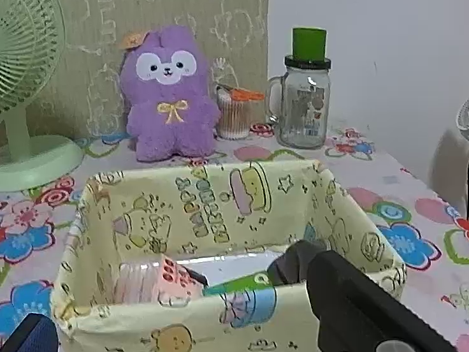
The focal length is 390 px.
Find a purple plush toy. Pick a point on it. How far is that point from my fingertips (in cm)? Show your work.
Where the fingertips would meet: at (217, 307), depth ≈ 13.1 cm
Purple plush toy: at (173, 115), depth ≈ 54.0 cm
Ahead = object depth - fingertip depth = 54.0 - 13.1 = 40.9 cm
Right of the fingertips ≈ -6.2 cm
Down from the fingertips ≈ -16.1 cm
Distance = sqrt(ahead^2 + right^2 + down^2) = sqrt(40.9^2 + (-6.2)^2 + (-16.1)^2) = 44.4 cm
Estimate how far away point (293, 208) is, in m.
0.333
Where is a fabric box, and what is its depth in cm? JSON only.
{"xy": [258, 337], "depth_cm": 19.9}
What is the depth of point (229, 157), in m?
0.566
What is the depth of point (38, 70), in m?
0.419
